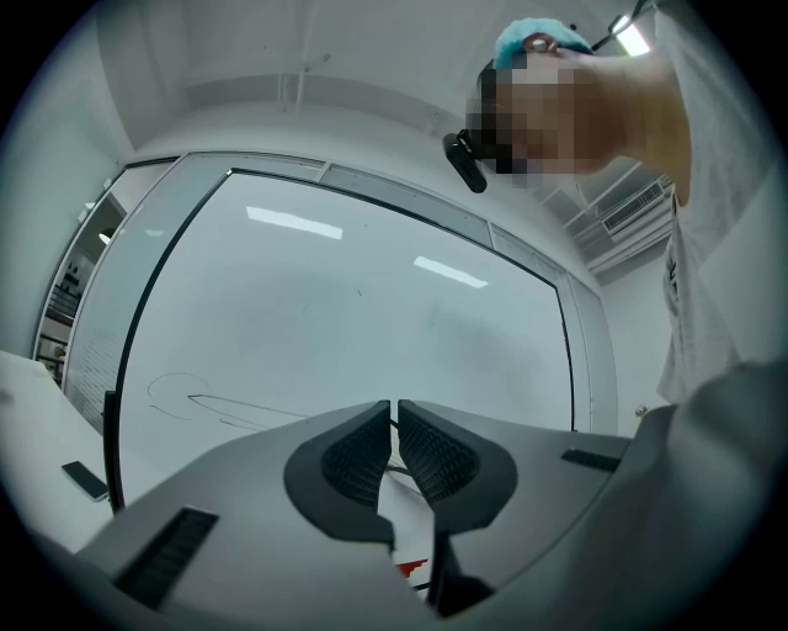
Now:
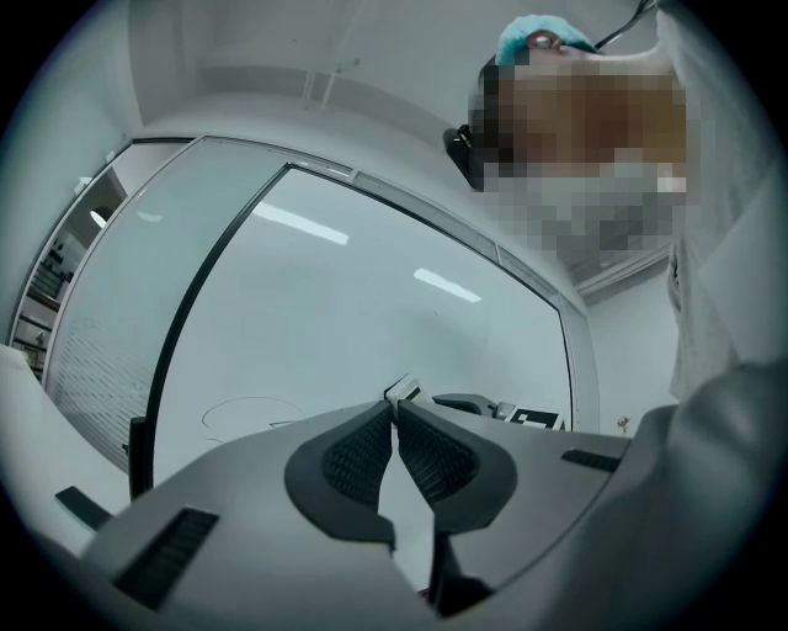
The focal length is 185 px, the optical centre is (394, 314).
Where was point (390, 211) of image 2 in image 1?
[322, 195]
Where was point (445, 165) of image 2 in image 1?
[430, 147]
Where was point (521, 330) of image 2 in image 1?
[493, 312]
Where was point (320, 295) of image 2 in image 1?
[234, 286]
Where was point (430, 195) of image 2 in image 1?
[410, 178]
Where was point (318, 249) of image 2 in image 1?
[239, 245]
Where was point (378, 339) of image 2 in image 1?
[284, 325]
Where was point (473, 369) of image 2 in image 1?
[409, 358]
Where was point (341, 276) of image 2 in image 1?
[255, 267]
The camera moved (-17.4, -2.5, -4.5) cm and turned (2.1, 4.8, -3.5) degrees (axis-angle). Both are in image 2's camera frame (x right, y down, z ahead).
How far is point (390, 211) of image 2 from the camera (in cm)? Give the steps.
Same point in image 1: (322, 195)
Lens distortion: too large to triangulate
Depth ≈ 41.6 cm
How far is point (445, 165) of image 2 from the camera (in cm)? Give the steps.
Same point in image 1: (430, 147)
Lens distortion: too large to triangulate
Depth ≈ 139.8 cm
